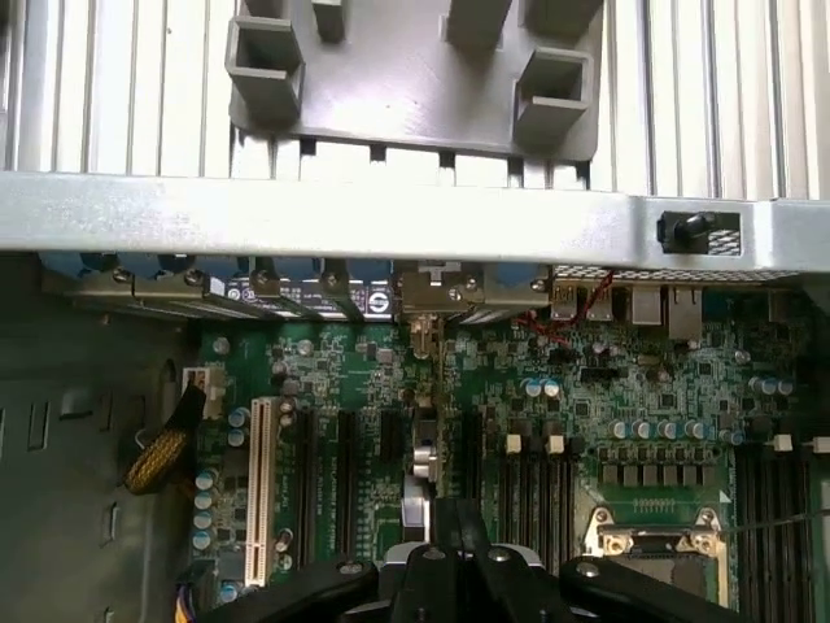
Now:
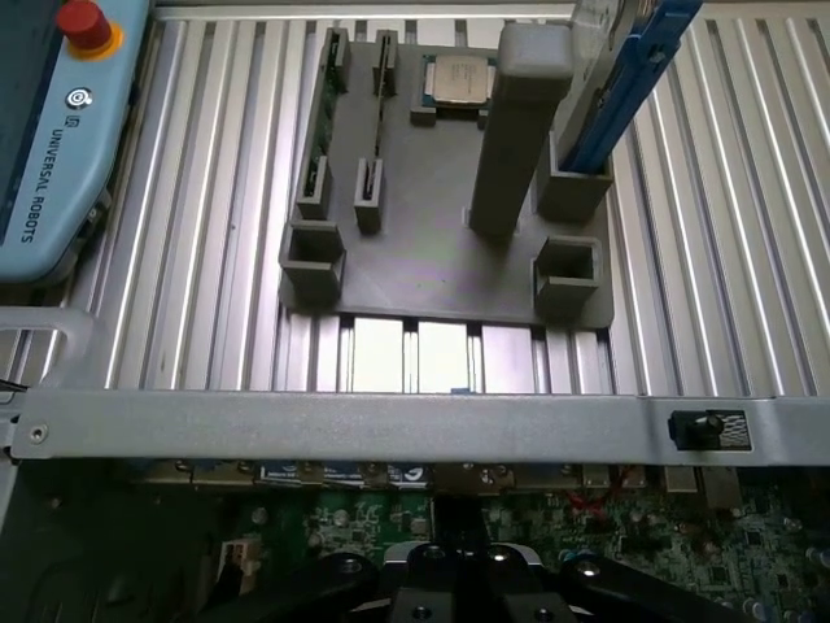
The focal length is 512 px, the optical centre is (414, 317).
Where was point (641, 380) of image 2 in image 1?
hidden
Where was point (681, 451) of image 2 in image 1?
[667, 254]
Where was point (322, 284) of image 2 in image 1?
[277, 101]
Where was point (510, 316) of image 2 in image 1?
[486, 144]
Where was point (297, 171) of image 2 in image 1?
out of view
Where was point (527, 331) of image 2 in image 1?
[504, 163]
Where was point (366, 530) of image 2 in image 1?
[331, 359]
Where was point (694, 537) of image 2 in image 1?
[650, 368]
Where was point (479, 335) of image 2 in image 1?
[452, 166]
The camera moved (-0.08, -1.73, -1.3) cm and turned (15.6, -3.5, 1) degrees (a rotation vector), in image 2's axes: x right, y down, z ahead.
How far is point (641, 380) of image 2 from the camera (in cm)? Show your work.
In image 1: hidden, so can't triangulate
Depth by eye ≈ 30.5 cm
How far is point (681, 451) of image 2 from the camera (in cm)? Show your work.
In image 1: (667, 254)
Lens distortion: small
With the camera's turn undone = (667, 254) rotated by (-15.6, 3.5, -1) degrees = (708, 390)
Shift in y = 390 - 451 = -61 px
Pixels from centre = 390 - 317 = 73 px
Depth = (focal length × move down - pixels from centre × move ahead) / shift = (512 × (-1.73) - 73 × (-1.3)) / (-61) = (-885.76 - (-94.9)) / (-61) = -790.86 / (-61) = 13.0 cm
